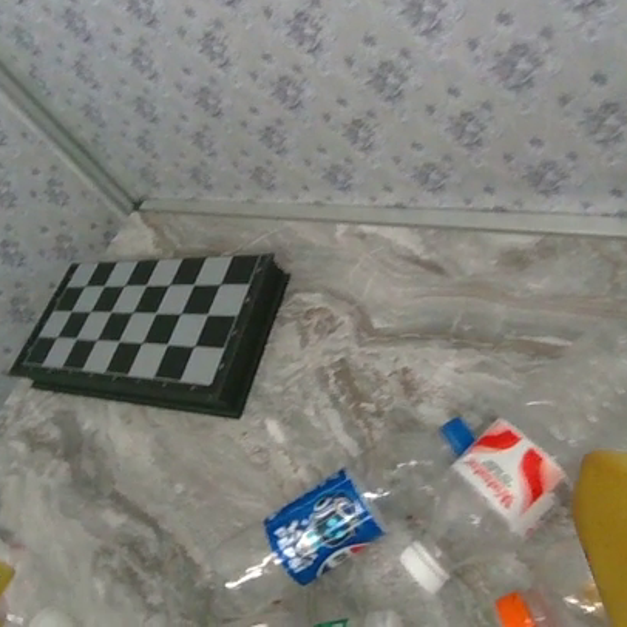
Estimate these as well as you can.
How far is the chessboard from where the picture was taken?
about 69.4 cm

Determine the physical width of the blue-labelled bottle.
about 5.4 cm

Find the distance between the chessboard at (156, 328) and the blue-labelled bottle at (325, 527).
about 32.7 cm

